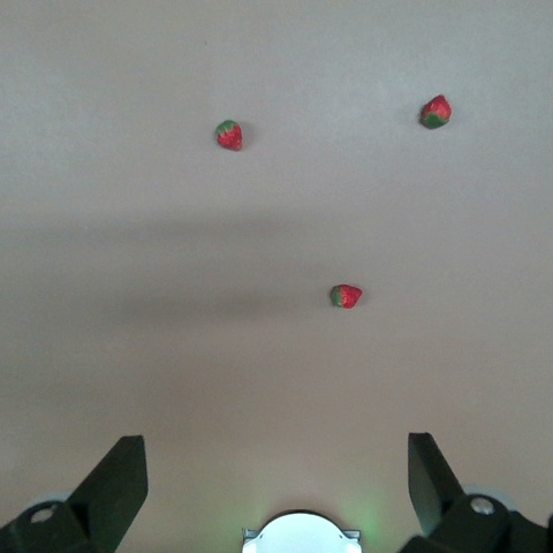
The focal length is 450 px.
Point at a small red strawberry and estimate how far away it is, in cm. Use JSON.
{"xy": [228, 131], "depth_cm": 52.3}
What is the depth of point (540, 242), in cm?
57.2
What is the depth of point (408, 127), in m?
0.54
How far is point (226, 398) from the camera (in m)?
0.65
